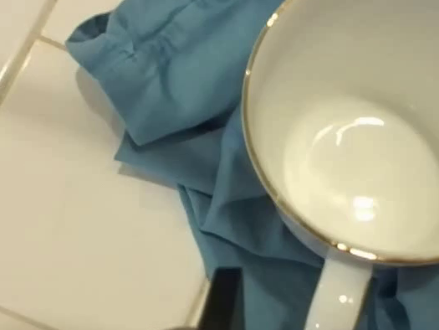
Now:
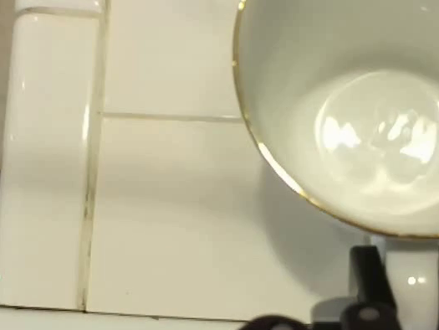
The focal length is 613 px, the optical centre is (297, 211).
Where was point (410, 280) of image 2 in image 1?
moved
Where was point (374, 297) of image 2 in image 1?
on the gripper
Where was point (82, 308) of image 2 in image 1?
out of view
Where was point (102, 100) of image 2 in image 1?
out of view
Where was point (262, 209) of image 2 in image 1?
out of view
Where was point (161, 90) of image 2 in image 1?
out of view
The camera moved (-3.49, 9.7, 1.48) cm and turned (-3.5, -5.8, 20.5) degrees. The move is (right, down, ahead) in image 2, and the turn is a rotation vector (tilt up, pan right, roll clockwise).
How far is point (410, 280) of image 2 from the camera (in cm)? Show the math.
Match in image 1: it moved, so can't triangulate
Estimated depth: about 15.3 cm
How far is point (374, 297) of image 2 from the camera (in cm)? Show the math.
Match in image 1: it moves with the camera, so can't triangulate
Estimated depth: about 13.8 cm
